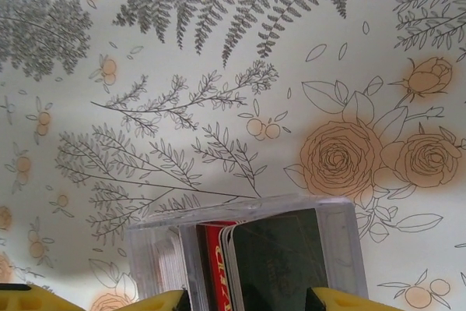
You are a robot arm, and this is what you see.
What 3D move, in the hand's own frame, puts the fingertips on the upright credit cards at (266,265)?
right 6 millimetres / up 3 millimetres / forward 14 millimetres
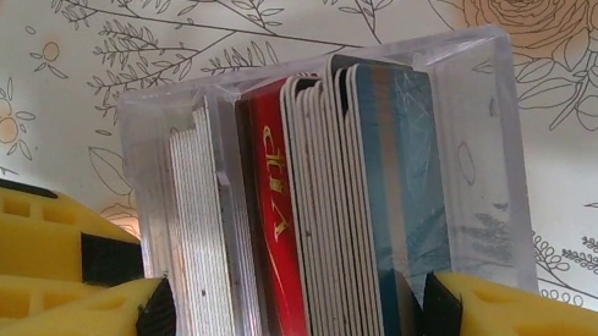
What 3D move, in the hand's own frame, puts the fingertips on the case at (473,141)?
right 53 millimetres / up 5 millimetres / forward 55 millimetres
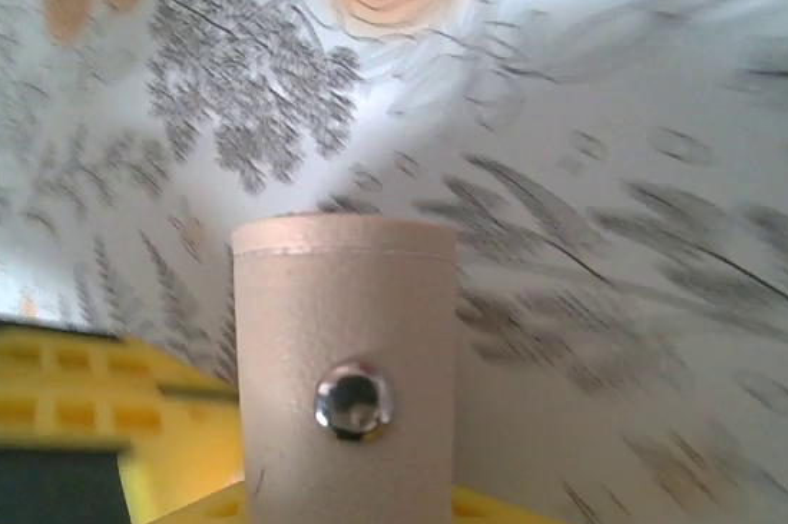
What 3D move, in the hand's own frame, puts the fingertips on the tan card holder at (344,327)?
left 1 millimetre / up 49 millimetres / back 26 millimetres
